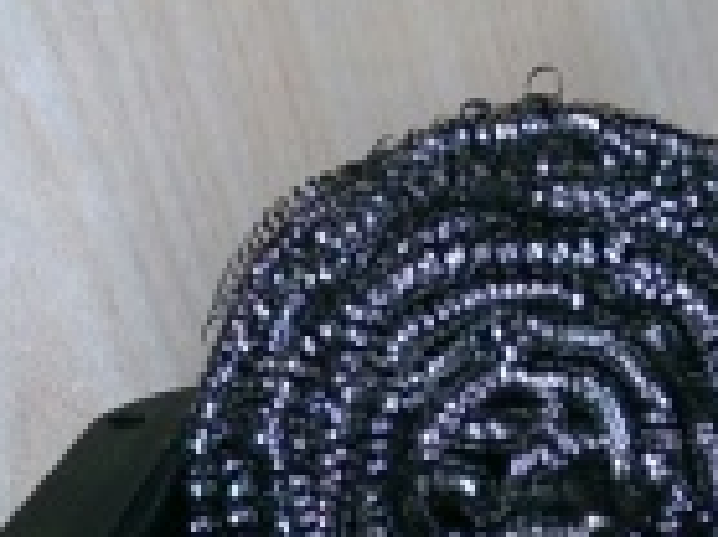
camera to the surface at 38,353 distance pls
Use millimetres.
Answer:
about 123 mm
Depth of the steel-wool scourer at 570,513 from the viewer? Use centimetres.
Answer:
about 6.1 cm
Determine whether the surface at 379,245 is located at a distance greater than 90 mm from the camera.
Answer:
nope
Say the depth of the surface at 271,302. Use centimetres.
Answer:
about 7.0 cm
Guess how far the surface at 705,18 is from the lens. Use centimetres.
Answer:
about 12.3 cm
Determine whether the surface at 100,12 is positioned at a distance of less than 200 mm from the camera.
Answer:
yep
